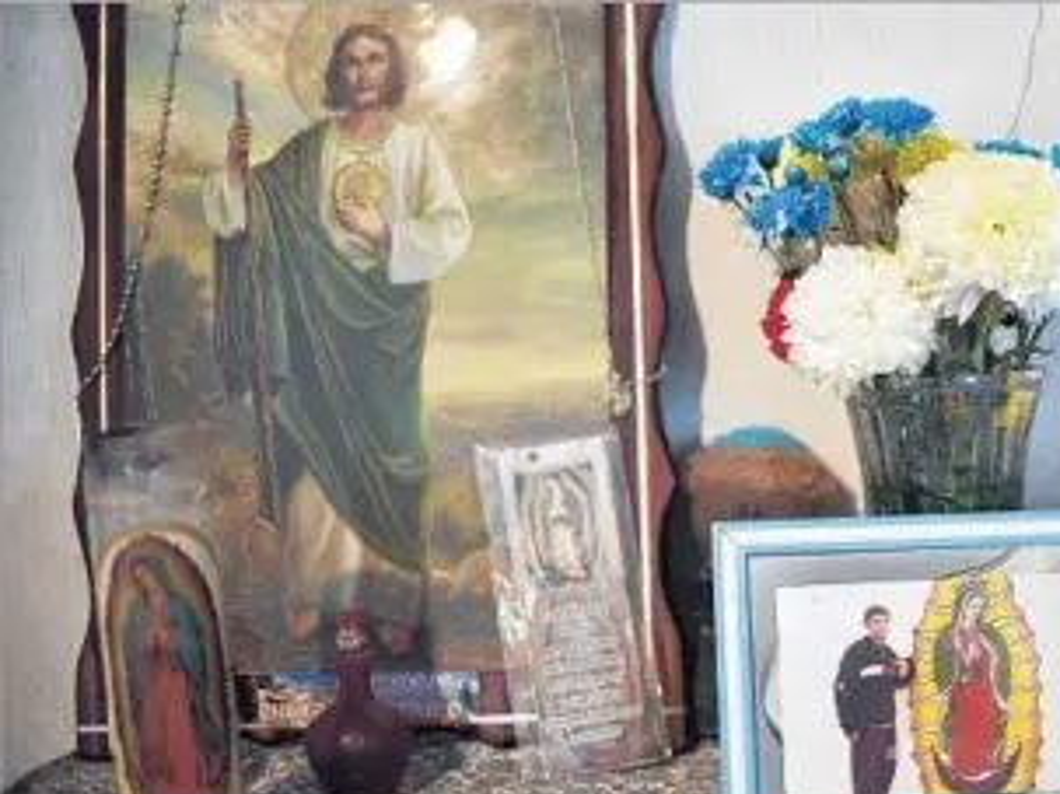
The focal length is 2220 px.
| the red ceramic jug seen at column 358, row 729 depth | 1201 millimetres |
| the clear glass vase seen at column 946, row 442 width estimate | 94 millimetres |
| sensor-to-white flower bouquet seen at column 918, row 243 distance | 1142 millimetres |
